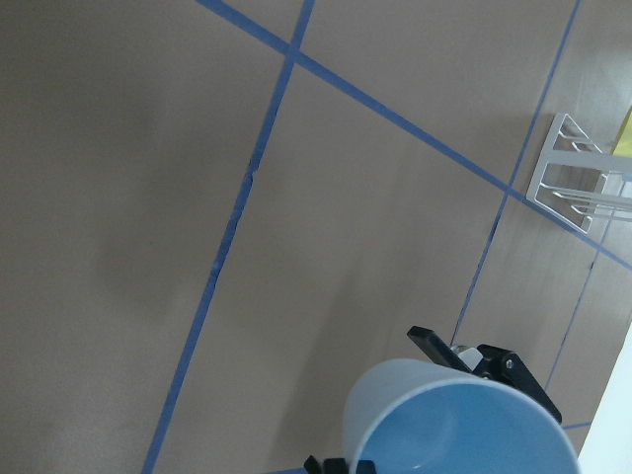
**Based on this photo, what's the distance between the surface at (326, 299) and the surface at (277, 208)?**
The distance is about 4.7 in.

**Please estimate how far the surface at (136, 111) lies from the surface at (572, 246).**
I'd say 30.1 in.

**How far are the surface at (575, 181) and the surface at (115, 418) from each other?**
Looks like 29.1 in.

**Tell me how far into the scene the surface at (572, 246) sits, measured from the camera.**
31.9 in from the camera.

